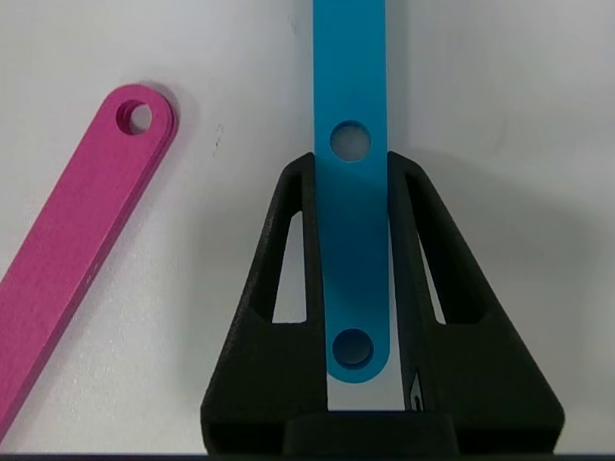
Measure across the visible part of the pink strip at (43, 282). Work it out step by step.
Actual span ≈ 1.9 cm
Edge pixels: (11, 264), (78, 302)
Span in pixels = sqrt((78 - 11)^2 + (302 - 264)^2) = 77 px
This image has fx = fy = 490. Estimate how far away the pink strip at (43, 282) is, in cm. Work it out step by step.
Depth = focal length * actual span / span in pixels = 490 * 1.9 / 77 = 12.1 cm
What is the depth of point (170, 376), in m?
0.12
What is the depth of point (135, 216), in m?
0.12
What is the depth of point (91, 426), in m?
0.12
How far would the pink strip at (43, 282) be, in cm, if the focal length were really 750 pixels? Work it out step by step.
Depth = focal length * actual span / span in pixels = 750 * 1.9 / 77 = 18.5 cm
